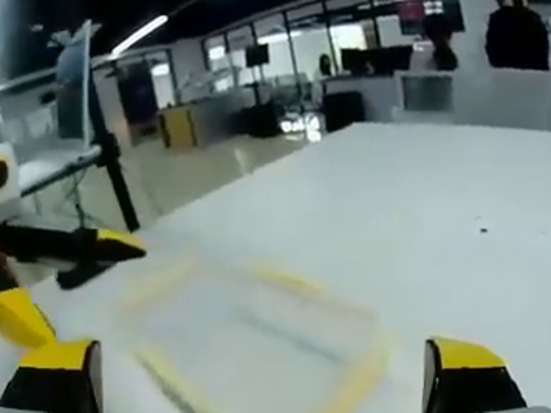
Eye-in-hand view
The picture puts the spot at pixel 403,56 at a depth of 13 ft.
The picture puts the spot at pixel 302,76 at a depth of 15 ft.
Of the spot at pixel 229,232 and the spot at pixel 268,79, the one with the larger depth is the spot at pixel 268,79.
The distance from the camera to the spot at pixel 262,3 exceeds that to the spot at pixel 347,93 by 2 ft.
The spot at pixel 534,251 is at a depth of 1 ft.
